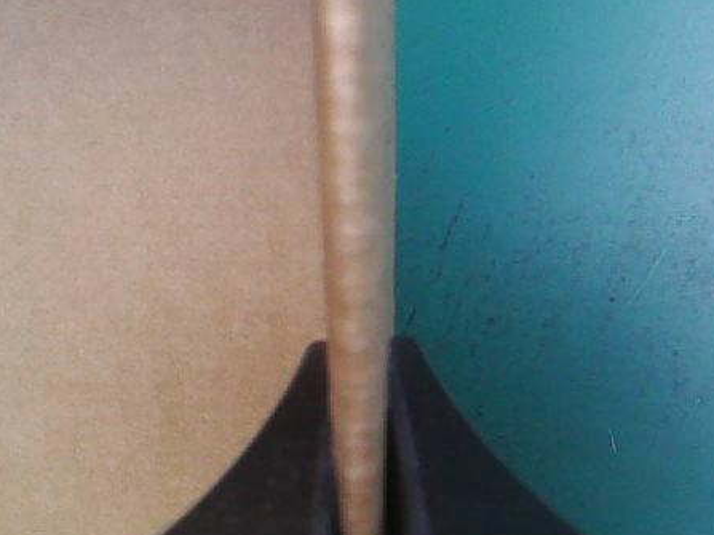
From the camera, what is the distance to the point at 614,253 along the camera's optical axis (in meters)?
0.34

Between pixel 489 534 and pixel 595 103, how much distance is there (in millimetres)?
310

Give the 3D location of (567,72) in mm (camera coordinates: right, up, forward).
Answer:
(98, 90, 360)

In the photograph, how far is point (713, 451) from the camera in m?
0.30

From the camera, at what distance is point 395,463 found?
0.09 m

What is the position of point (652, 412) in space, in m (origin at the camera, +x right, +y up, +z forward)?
(0.115, -0.056, 0.317)

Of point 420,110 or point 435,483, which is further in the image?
point 420,110

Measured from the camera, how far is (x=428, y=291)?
369mm

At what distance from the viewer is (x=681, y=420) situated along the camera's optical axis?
31.2cm

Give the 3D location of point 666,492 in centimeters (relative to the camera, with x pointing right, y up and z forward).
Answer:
(11.6, -8.4, 31.0)

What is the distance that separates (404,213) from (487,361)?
0.08 metres

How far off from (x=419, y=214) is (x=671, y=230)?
113 millimetres

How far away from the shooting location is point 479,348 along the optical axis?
354 millimetres

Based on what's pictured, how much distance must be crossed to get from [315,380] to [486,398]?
0.830ft

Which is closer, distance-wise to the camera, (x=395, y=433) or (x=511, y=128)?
(x=395, y=433)

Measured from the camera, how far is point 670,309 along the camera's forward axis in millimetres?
321

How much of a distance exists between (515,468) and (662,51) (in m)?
0.19

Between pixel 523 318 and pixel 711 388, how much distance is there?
0.08 m

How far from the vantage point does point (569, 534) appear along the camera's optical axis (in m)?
0.07

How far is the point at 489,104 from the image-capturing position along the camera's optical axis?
0.38 meters

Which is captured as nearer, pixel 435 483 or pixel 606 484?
pixel 435 483
